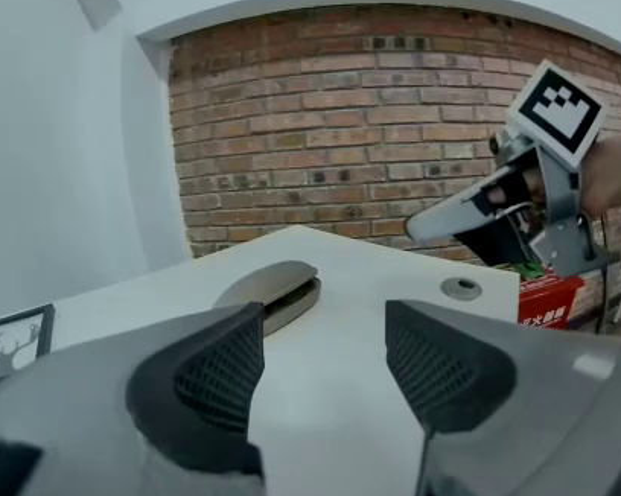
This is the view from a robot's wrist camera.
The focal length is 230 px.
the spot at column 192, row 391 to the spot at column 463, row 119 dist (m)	0.830
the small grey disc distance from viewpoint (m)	0.337
